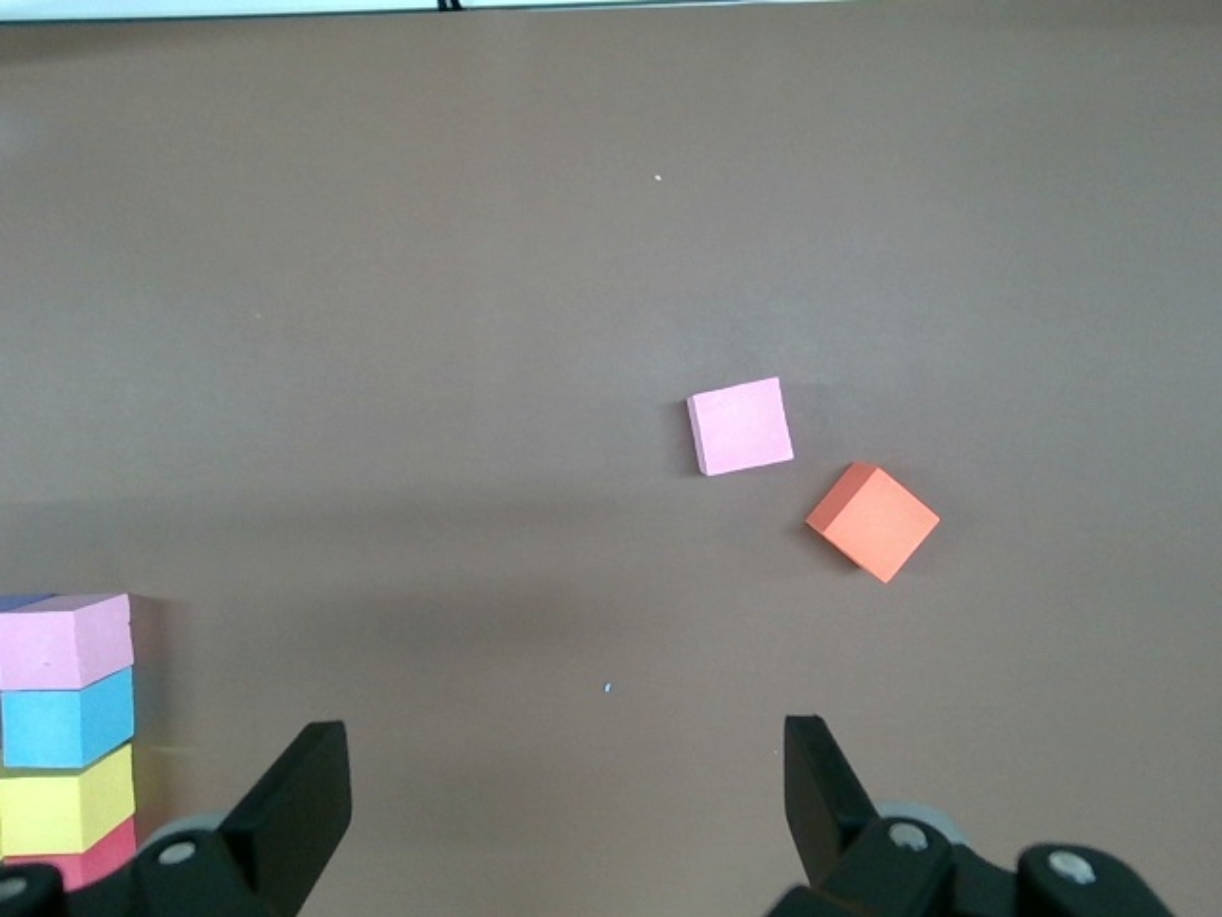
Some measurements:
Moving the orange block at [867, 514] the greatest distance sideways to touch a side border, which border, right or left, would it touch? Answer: left
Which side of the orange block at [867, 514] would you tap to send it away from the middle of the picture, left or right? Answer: left
